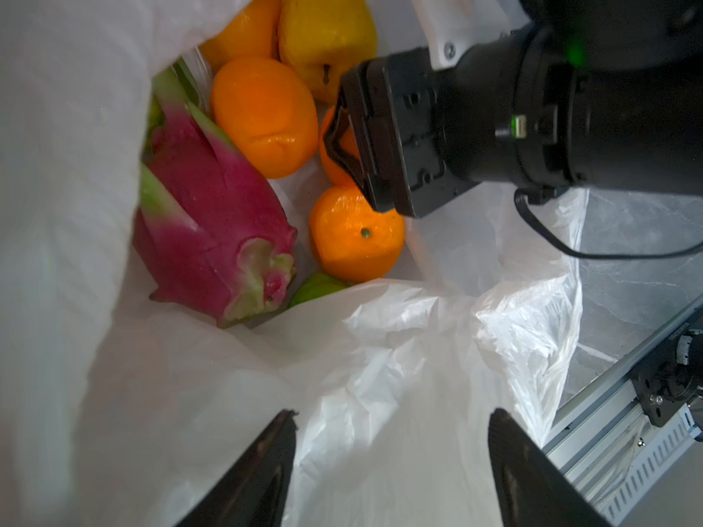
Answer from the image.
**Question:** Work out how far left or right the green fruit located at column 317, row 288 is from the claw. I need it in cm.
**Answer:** left: 4.9 cm

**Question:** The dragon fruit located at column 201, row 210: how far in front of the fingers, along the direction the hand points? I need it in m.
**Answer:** ~0.093 m

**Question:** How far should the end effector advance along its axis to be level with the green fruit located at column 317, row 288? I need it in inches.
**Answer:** ~4.3 in

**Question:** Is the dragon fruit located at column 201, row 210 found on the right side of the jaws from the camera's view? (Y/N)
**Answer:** N

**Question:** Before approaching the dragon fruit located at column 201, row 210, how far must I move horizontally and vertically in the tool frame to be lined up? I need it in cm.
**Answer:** left: 10.2 cm, up: 3.8 cm

